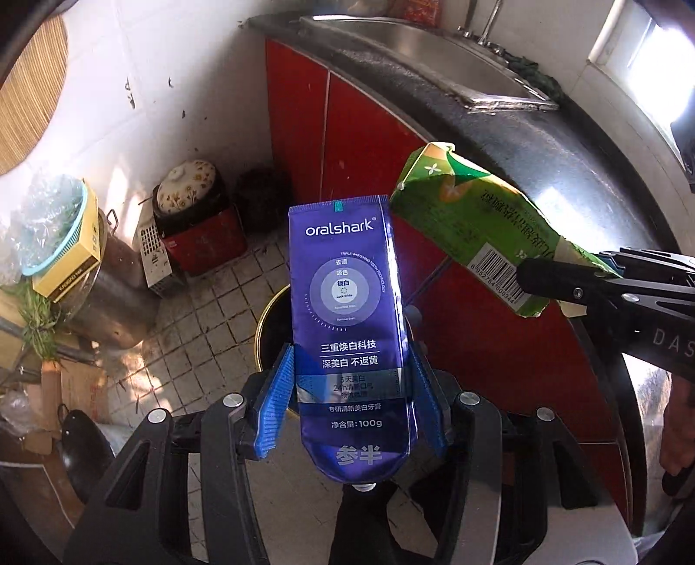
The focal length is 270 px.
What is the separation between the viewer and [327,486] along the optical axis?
27.12 inches

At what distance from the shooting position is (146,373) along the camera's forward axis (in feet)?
2.466

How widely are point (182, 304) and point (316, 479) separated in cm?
80.0

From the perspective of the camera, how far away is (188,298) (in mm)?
896

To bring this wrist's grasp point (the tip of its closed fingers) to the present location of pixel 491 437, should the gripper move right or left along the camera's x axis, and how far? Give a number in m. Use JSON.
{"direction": "right", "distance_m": 0.038}

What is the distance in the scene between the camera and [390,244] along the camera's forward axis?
0.123m

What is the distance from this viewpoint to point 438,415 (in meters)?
0.071

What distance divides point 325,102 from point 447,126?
0.356 meters

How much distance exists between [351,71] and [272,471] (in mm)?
1041

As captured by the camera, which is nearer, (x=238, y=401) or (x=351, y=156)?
(x=238, y=401)

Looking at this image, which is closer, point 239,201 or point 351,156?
point 351,156

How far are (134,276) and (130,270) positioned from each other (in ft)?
0.082

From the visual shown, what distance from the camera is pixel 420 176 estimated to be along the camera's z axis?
117 millimetres

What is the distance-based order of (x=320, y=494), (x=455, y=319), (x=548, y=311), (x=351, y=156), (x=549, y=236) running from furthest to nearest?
(x=320, y=494)
(x=351, y=156)
(x=455, y=319)
(x=548, y=311)
(x=549, y=236)

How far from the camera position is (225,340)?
33.69 inches

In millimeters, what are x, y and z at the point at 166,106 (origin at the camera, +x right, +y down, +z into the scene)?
(-557, -534, 534)

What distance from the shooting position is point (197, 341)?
837 mm

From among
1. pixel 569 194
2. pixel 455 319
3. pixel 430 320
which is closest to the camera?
pixel 569 194

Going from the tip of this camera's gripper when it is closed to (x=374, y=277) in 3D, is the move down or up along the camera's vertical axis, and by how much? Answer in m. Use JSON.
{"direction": "up", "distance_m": 0.036}

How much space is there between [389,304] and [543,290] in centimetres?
8.1

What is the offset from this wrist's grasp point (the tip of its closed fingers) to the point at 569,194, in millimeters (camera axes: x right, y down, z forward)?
(254, -135, 85)

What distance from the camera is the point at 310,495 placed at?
2.193 ft

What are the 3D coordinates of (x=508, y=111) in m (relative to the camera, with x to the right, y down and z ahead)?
(0.231, -0.247, 0.276)

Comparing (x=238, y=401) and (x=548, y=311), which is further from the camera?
(x=548, y=311)

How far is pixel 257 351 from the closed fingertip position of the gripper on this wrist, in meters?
0.283

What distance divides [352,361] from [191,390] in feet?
3.038

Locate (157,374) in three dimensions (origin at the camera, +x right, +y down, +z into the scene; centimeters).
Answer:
(-71.6, 34.7, 76.0)
